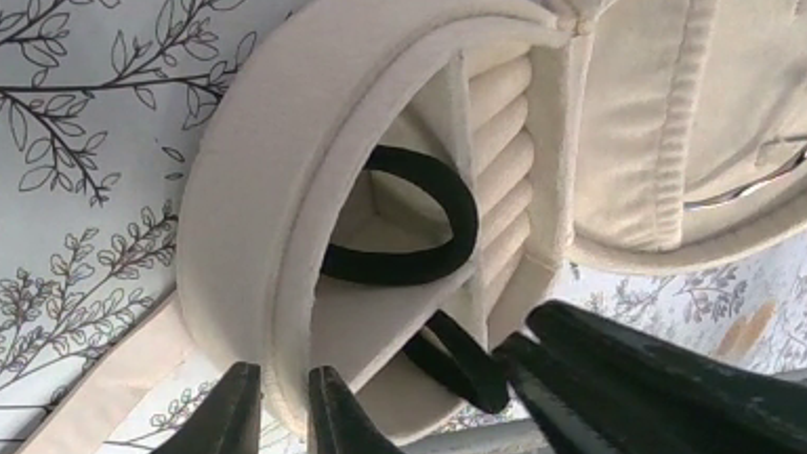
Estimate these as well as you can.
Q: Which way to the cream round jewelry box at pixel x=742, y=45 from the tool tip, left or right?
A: Right
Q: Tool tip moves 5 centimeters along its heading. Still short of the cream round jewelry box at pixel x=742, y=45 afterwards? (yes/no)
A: Yes
